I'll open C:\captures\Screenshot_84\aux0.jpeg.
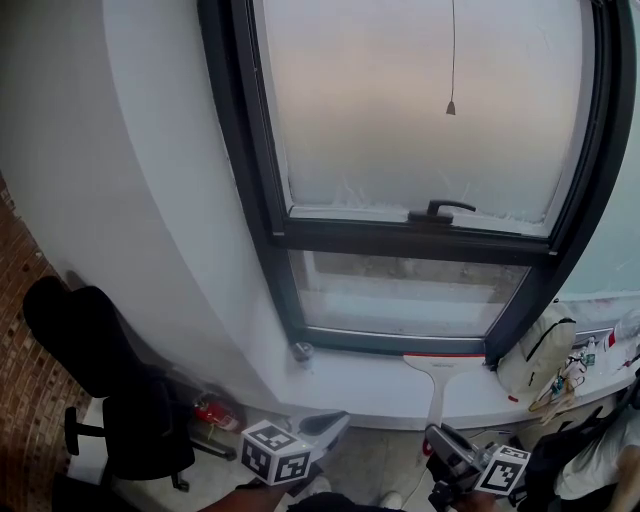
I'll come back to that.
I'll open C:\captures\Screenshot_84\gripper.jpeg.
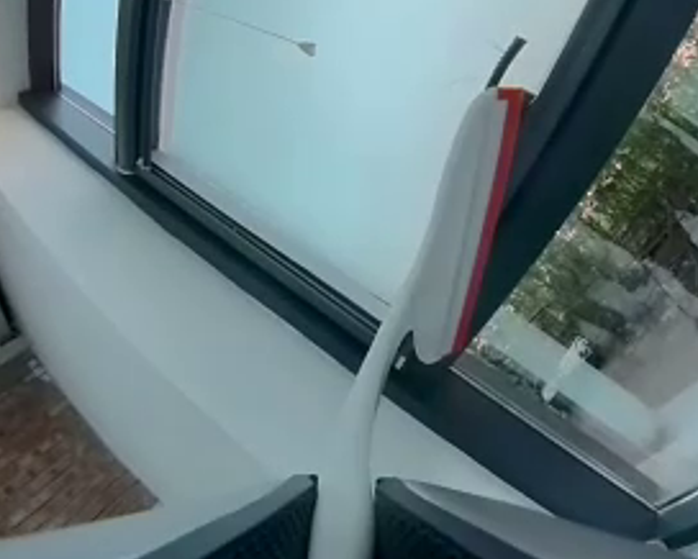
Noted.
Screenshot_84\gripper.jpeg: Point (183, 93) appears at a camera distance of 82 centimetres.
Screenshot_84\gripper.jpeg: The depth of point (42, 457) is 134 centimetres.
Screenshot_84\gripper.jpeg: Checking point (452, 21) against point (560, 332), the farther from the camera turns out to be point (560, 332).
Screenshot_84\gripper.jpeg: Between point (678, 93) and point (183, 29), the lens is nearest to point (678, 93).
